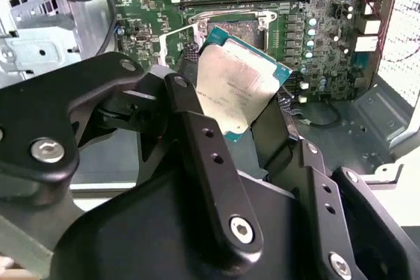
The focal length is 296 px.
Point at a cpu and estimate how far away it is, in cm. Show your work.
Location: (236, 90)
Endpoints: (198, 63), (264, 107)
Size in pixels = √((264 − 198)² + (107 − 63)²) = 79 px
Actual size ≈ 4.1 cm
Depth = focal length × actual size / size in pixels = 296 × 4.1 / 79 = 15.4 cm
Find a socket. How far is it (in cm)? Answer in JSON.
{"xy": [233, 21], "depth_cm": 34.5}
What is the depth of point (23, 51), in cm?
28.6
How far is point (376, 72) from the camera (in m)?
0.336
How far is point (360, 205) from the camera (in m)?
0.100
